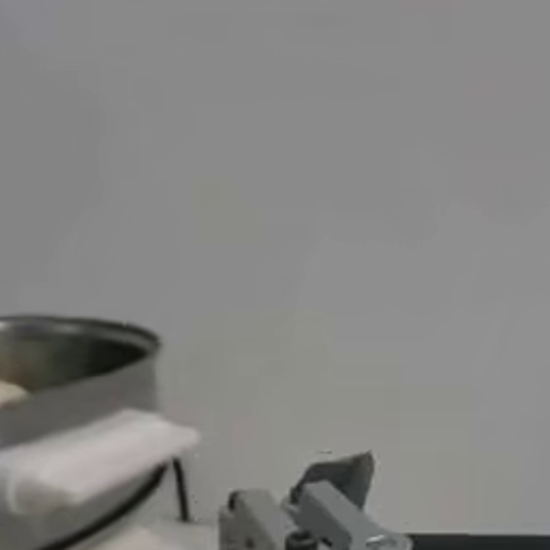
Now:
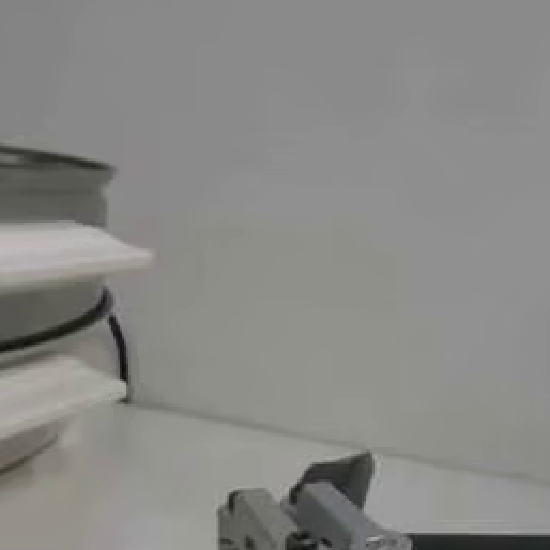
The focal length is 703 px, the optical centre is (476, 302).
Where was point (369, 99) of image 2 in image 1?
[383, 217]
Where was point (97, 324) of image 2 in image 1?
[161, 485]
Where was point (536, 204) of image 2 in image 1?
out of view
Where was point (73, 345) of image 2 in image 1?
[143, 513]
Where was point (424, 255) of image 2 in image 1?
[451, 357]
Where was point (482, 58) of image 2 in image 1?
[484, 170]
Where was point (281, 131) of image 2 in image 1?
[306, 255]
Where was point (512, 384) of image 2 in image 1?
[548, 470]
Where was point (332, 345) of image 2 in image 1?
[374, 449]
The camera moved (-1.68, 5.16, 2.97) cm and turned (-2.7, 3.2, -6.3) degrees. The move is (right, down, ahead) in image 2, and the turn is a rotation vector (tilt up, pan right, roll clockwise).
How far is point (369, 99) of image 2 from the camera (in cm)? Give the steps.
Same point in image 1: (383, 217)
Lens distortion: small
With the camera's turn undone = (383, 217) rotated by (2.7, -3.2, 6.3) degrees = (354, 170)
Parallax in y = 170 - 99 = 71 px
Pixels from centre = 170 - 302 = -132 px
Depth = (focal length × move down - pixels from centre × move ahead) / parallax = (703 × 5.16 - (-132) × 2.97) / 71 = (3627.48 - (-392.04)) / 71 = 4019.52 / 71 = 56.6 cm
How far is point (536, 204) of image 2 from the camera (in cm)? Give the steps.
Same point in image 1: out of view, so can't triangulate
Estimated depth ≈ 54.8 cm
